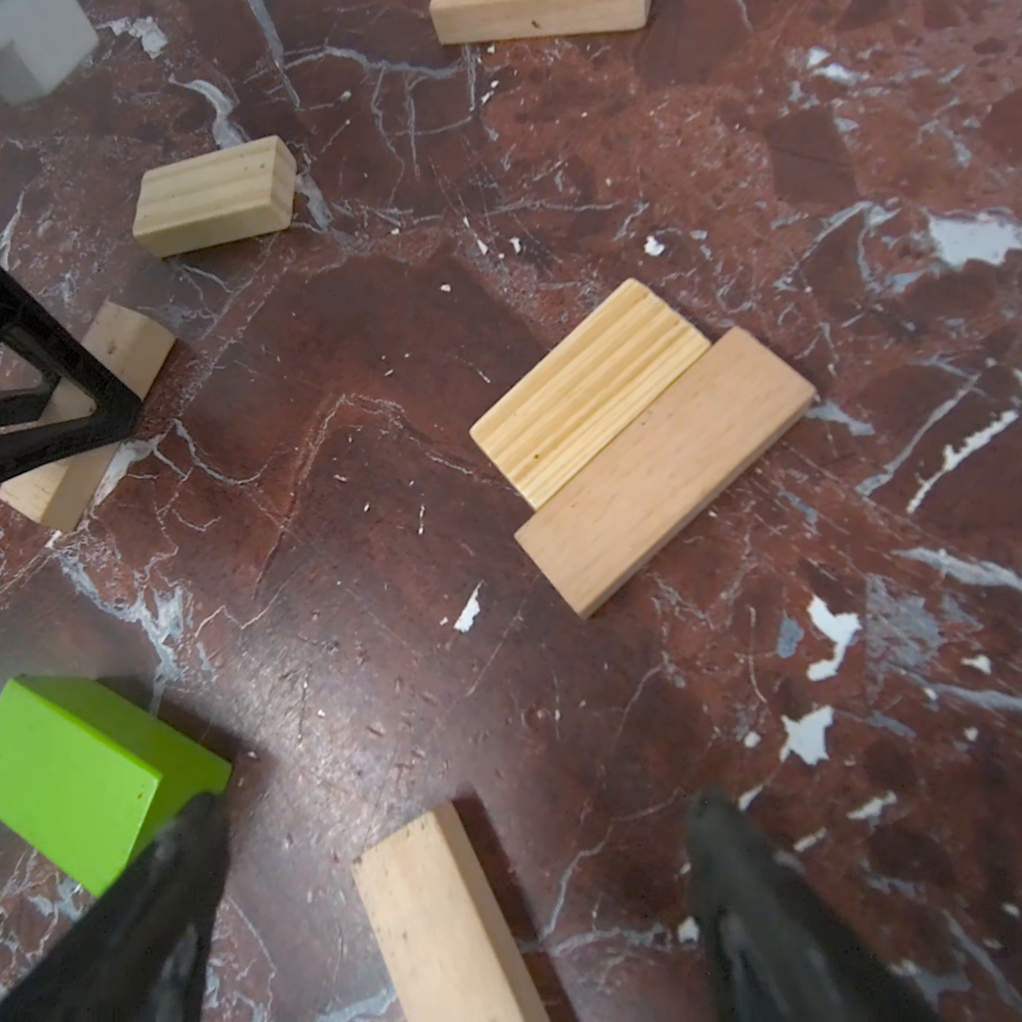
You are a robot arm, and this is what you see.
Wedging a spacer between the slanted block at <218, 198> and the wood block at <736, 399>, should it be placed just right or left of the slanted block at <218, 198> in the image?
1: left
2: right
2

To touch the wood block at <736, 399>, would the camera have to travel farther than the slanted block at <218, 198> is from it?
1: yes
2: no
2

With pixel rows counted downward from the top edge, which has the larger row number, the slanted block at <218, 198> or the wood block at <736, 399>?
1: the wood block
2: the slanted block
1

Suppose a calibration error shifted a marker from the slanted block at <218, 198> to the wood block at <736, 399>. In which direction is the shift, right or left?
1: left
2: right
2

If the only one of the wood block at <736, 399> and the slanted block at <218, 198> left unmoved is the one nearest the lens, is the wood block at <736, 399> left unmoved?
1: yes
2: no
1

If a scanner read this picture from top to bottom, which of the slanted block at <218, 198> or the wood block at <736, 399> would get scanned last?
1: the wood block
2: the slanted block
1

